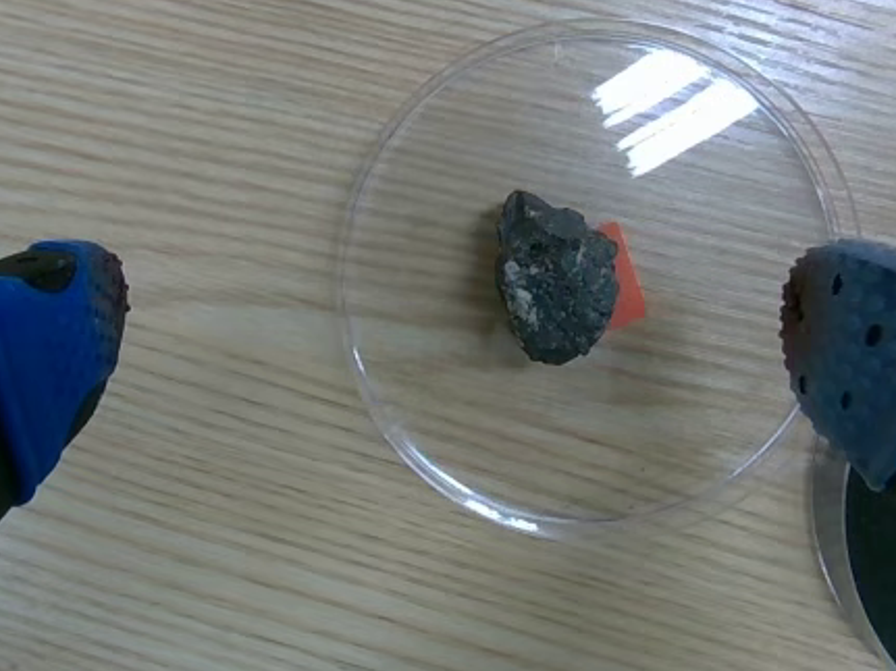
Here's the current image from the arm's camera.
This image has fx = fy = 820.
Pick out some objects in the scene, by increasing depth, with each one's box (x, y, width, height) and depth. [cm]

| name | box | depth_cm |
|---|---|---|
| dark gray rock | [497, 191, 123, 175] | 13.9 |
| clear petri dish | [339, 21, 518, 515] | 15.8 |
| orange paper piece | [599, 222, 45, 108] | 15.8 |

